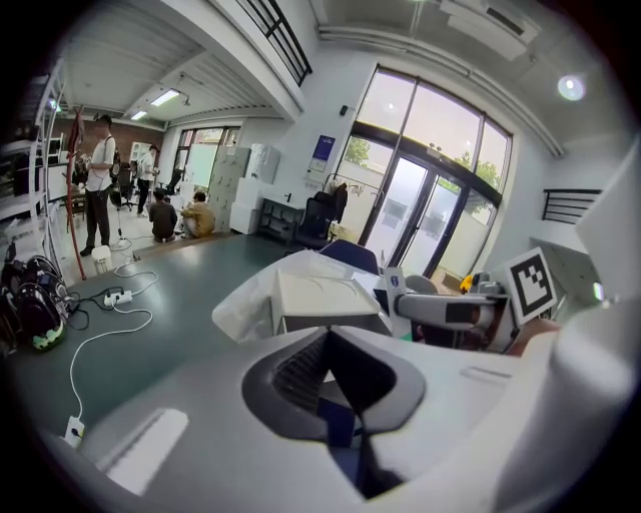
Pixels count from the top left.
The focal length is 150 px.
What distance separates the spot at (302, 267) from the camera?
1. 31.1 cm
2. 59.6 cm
2

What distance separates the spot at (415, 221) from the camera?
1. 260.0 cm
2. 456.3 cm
1

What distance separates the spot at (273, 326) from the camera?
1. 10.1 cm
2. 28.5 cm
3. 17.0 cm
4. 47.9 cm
2

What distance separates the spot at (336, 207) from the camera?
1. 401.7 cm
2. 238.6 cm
2

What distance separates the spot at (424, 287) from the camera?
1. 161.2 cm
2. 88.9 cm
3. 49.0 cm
2

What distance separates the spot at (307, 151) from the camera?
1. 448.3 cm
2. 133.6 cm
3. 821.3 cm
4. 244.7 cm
4

